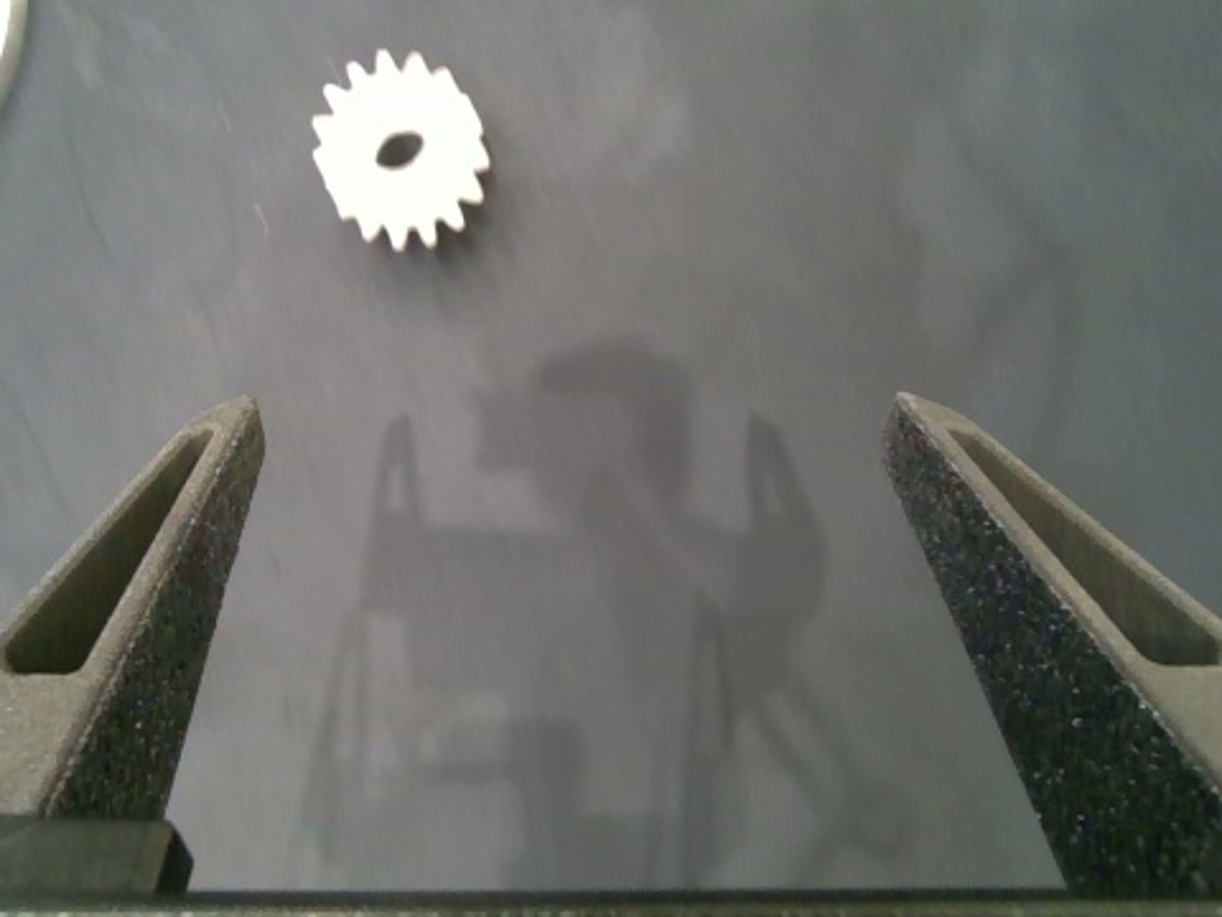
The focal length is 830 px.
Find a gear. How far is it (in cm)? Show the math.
Pixel: (403, 161)
Opposite edges: (365, 70), (437, 228)
Apparent size = √((437 - 365)² + (228 - 70)²) = 174 px
Physical size ≈ 4.2 cm
Depth = focal length × physical size / apparent size = 830 × 4.2 / 174 = 20.0 cm
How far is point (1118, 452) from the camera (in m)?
0.222
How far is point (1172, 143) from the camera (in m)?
0.211
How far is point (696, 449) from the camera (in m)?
0.232
